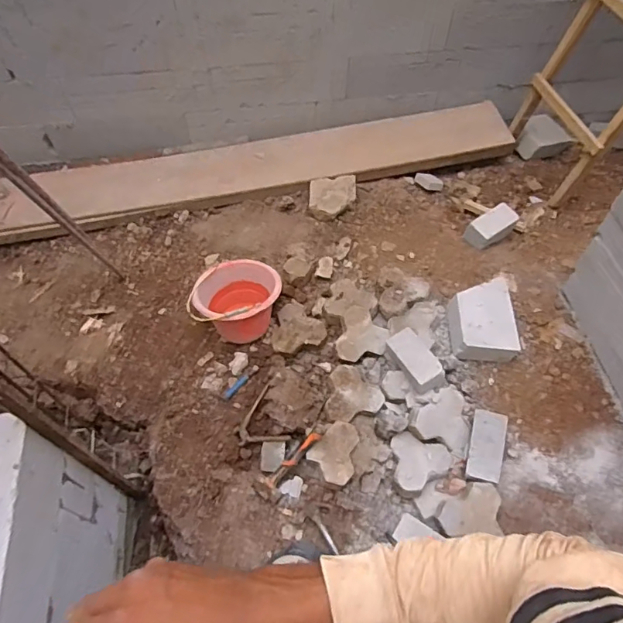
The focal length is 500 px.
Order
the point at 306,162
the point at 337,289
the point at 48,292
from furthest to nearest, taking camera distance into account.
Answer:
the point at 306,162 → the point at 48,292 → the point at 337,289

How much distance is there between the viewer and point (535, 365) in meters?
1.62

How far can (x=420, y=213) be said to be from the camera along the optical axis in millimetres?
2082

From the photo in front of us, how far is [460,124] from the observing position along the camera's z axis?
2.19m

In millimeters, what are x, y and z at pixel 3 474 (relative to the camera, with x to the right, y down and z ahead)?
(-618, 327, 1039)

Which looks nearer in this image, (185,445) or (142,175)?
(185,445)

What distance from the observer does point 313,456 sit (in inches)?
58.05

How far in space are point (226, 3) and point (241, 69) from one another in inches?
10.00

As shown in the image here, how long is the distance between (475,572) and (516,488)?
1.25 m

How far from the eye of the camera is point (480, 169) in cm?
226.5

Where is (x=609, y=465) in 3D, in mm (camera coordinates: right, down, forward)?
(889, 459, 1442)

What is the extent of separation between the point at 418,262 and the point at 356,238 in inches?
11.25

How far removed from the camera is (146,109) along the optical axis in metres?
2.18

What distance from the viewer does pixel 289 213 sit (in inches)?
83.29

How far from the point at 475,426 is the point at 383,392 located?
30.3 centimetres

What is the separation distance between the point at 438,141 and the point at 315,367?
1196 mm

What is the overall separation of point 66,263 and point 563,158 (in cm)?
228.6

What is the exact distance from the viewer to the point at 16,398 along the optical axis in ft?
3.34

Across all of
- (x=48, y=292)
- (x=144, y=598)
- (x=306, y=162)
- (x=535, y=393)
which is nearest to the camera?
(x=144, y=598)

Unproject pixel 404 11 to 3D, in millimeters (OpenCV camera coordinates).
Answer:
(384, -1233, 2041)

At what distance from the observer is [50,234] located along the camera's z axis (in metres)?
2.15

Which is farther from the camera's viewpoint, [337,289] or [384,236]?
[384,236]

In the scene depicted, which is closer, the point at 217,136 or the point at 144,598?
the point at 144,598
